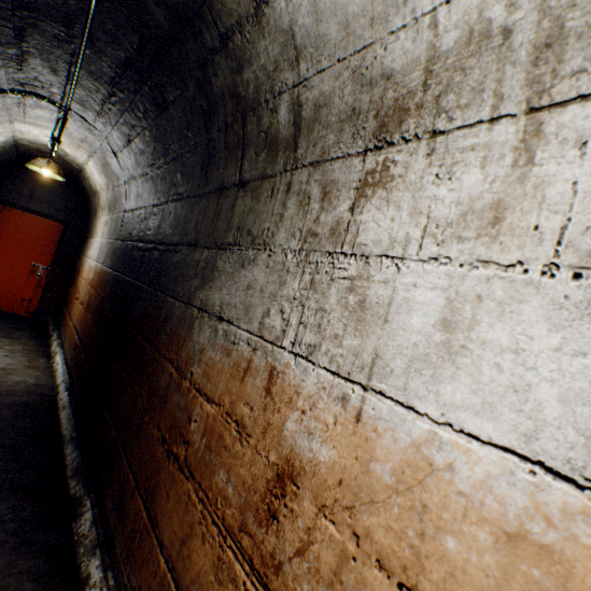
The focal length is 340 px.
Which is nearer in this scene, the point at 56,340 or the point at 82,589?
the point at 82,589

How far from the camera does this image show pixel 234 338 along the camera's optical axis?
4.74 ft

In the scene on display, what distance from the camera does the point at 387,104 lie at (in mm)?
1022

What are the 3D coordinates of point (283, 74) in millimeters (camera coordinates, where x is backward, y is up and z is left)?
(-1432, 898, 46)

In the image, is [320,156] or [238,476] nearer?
[238,476]

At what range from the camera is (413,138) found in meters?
0.94

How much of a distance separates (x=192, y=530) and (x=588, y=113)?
5.56ft

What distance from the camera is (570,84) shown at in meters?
0.65

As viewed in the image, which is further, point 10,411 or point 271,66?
point 10,411

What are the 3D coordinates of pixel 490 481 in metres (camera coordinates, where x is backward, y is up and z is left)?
(-0.60, -0.34, -0.35)

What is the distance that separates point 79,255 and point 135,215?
4228 millimetres

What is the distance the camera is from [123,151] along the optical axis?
3730mm

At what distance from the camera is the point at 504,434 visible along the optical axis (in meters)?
0.60

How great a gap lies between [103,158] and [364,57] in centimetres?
430

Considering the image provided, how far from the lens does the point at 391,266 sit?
90 centimetres

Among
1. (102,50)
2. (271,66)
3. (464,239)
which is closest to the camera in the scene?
(464,239)

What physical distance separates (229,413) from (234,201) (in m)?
1.04

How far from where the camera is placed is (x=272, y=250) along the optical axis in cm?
139

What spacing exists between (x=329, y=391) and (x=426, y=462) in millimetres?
323

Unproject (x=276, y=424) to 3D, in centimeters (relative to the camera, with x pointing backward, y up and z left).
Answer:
(-109, -41, 6)

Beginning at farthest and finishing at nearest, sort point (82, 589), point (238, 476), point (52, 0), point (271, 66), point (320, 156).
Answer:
1. point (52, 0)
2. point (82, 589)
3. point (271, 66)
4. point (320, 156)
5. point (238, 476)

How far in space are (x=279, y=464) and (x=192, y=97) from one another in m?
2.09

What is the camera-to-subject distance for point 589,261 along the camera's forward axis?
0.57 metres
